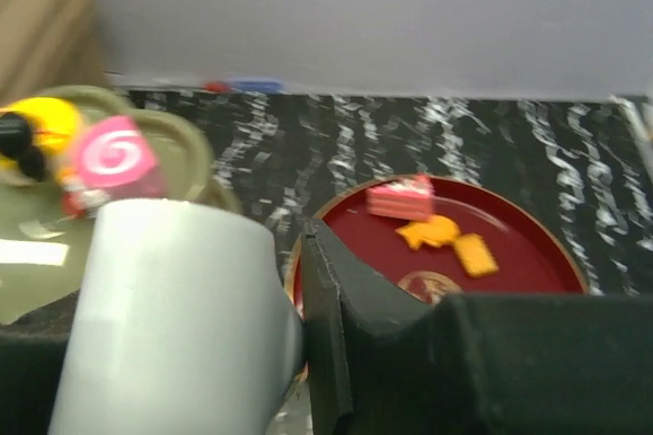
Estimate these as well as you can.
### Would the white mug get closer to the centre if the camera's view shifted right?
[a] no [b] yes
[a] no

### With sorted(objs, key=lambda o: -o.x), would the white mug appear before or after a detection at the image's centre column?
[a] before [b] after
[b] after

